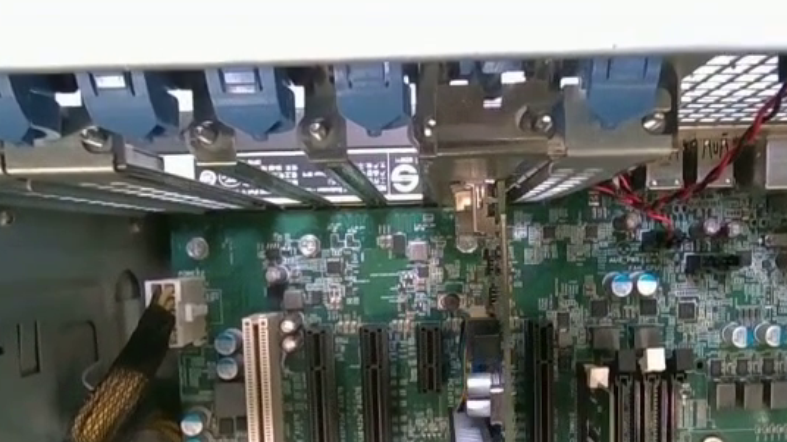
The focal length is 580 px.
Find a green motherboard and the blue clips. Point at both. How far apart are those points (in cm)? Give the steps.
Green motherboard: pixel (392, 285), depth ≈ 21.6 cm
Blue clips: pixel (370, 87), depth ≈ 9.1 cm
Offset across the image ≈ 3.1 cm
Depth offset = 21.6 − 9.1 = 12.5 cm
Straight-line distance = √(offset across the image² + depth offset²) = √(3.1² + 12.5²) = 12.9 cm
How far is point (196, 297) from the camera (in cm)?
20.7
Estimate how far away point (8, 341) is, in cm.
14.3
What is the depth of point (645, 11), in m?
0.06
